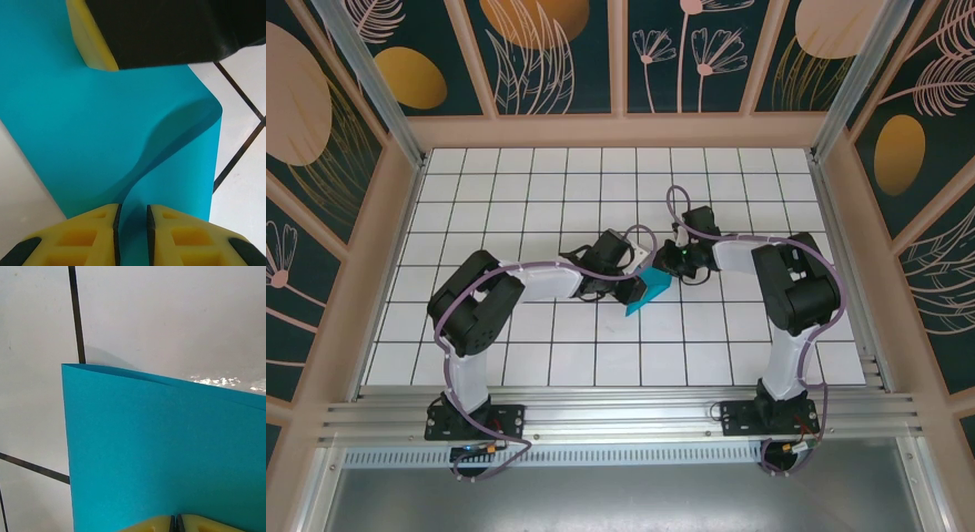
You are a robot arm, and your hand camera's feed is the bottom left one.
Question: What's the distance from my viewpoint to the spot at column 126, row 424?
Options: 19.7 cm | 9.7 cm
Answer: 9.7 cm

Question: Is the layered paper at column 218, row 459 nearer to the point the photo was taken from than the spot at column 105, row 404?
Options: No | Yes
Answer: Yes

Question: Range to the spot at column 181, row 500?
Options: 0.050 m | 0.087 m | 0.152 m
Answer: 0.087 m

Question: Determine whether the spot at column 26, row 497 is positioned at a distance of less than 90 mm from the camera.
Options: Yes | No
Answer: No

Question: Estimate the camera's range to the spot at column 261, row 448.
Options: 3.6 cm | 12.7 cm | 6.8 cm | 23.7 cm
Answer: 6.8 cm

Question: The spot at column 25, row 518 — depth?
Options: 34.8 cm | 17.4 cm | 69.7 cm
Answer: 17.4 cm

